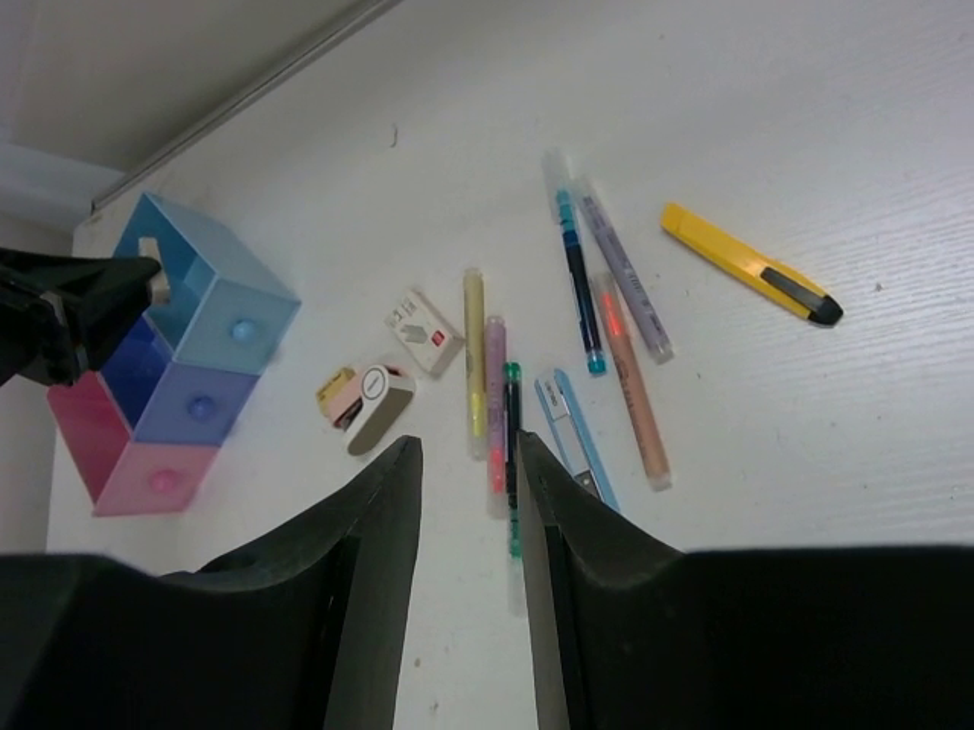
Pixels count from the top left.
<question>How far away along the pointing direction is the orange highlighter at (614,323) from the gripper fingertips in millimetres? Return JSON.</question>
<answer>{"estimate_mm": 145}</answer>
<question>How far away along the pointing direction is the yellow box cutter at (779,282) from the gripper fingertips in millimetres? Return JSON.</question>
<answer>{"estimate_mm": 130}</answer>
<question>Determine the left-right offset of the yellow box cutter at (779,282) from the fingertips. I need it in millimetres. Return JSON. Positive means right.</question>
<answer>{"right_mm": 142}</answer>
<question>Should you shift left or right to be lined up with the orange highlighter at (614,323)? Return JSON.</question>
<answer>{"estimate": "right"}</answer>
